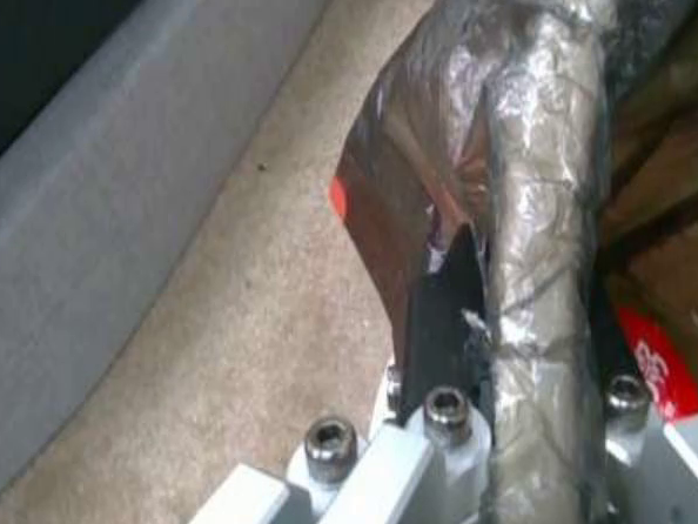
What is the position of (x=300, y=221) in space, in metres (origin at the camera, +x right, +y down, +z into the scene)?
(-0.052, -0.033, 0.649)

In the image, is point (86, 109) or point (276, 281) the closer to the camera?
point (86, 109)

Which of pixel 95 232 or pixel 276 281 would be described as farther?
pixel 276 281

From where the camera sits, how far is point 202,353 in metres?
0.596

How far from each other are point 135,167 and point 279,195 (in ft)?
0.553

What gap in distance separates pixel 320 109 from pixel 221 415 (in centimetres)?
30.8

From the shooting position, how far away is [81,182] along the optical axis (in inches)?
19.48

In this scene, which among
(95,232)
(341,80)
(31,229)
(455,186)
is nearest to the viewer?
(455,186)

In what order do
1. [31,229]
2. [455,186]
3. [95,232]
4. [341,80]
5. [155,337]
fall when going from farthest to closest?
[341,80], [155,337], [95,232], [31,229], [455,186]

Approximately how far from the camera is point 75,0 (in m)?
0.455

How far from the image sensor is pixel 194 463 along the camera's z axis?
546 mm

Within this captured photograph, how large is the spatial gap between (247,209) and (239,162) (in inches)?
2.24

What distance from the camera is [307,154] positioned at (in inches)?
27.23

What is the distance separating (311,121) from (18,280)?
34.9 cm

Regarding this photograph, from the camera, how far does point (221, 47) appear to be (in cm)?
60.8

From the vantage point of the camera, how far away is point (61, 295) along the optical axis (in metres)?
0.515

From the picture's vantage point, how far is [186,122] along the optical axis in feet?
1.937

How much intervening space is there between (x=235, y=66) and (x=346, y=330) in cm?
24.9

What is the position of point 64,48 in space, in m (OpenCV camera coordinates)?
(-0.212, -0.120, 0.458)

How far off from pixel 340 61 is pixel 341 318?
0.291 metres

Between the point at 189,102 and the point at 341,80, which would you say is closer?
the point at 189,102

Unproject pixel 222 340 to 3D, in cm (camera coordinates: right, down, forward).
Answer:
(-12.5, 6.0, 59.8)

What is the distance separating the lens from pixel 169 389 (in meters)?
0.583
